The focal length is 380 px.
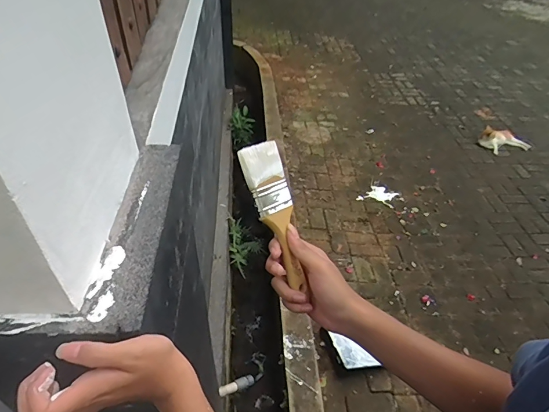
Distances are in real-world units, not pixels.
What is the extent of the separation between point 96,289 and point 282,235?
0.200 metres

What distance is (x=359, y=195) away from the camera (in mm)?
2858

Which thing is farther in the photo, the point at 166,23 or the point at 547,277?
the point at 547,277

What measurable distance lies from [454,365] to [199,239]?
4.541 ft

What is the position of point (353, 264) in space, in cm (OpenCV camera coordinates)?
(47.5, 35.8, 229.5)

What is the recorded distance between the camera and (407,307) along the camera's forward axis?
206.2cm

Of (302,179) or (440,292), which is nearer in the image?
(440,292)

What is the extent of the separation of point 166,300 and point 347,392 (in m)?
1.394

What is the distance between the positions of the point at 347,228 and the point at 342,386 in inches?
45.64

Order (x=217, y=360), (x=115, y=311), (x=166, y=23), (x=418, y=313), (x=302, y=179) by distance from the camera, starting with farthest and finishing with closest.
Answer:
(x=302, y=179) → (x=418, y=313) → (x=217, y=360) → (x=166, y=23) → (x=115, y=311)

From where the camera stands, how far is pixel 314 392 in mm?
1498

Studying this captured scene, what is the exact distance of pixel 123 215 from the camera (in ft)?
1.492

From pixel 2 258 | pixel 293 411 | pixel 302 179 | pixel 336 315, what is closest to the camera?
pixel 2 258

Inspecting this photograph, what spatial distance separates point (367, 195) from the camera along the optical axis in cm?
286.8

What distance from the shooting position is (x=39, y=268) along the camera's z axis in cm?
30.8

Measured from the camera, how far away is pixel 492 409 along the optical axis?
38.0 cm

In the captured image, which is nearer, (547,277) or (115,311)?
(115,311)

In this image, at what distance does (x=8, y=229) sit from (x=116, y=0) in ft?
1.646

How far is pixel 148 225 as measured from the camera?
44.4cm

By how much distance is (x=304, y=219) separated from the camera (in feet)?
8.391

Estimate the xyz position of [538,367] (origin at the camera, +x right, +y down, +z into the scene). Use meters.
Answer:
(0.187, 0.115, 0.266)

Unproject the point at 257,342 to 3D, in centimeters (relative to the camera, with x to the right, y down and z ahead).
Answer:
(-9.7, 80.5, 222.4)

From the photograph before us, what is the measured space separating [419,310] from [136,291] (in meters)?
1.975
